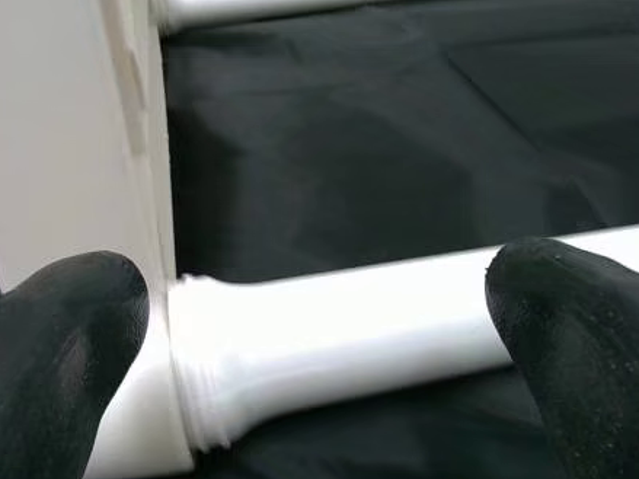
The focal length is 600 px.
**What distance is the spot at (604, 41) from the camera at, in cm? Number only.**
42

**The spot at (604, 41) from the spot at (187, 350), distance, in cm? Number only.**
39

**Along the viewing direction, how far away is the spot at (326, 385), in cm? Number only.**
15

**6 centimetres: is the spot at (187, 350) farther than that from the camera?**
yes

